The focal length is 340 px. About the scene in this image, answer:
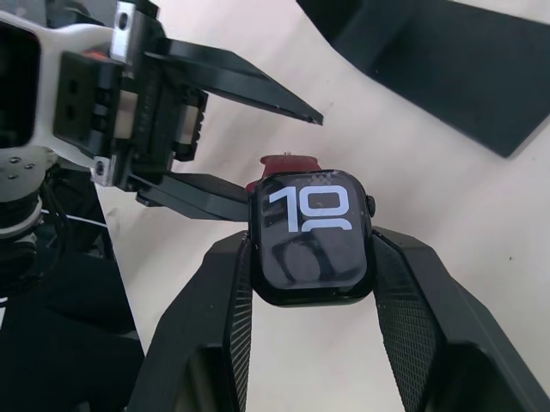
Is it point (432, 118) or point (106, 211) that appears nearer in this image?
point (432, 118)

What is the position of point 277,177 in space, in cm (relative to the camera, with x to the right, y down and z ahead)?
(0.1, -0.8, 10.1)

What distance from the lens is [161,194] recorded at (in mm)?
147

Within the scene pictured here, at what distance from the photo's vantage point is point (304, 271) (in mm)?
89

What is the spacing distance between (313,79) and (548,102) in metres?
0.14

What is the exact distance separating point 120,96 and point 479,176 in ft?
0.54

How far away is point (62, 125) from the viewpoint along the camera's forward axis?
0.14m

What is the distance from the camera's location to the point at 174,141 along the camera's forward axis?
0.16 meters

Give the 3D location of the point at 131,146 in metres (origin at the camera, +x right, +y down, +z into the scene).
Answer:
(-0.062, -0.025, 0.144)

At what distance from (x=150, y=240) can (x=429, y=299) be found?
0.30 metres

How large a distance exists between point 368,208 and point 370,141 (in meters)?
0.11

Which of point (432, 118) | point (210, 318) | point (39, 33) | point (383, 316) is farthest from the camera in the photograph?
point (432, 118)

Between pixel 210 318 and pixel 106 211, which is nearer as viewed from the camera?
pixel 210 318

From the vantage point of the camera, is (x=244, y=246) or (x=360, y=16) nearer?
(x=244, y=246)

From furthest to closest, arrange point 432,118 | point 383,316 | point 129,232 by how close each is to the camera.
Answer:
point 129,232
point 432,118
point 383,316

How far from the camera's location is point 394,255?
3.05 inches

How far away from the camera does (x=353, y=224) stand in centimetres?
9.3

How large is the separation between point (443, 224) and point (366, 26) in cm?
13.6

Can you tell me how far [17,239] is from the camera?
27.9 centimetres

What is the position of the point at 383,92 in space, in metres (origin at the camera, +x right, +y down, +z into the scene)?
(0.067, -0.069, 0.205)

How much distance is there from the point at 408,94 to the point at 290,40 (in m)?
0.13

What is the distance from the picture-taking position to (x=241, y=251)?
0.08 metres

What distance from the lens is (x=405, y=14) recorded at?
0.661 ft
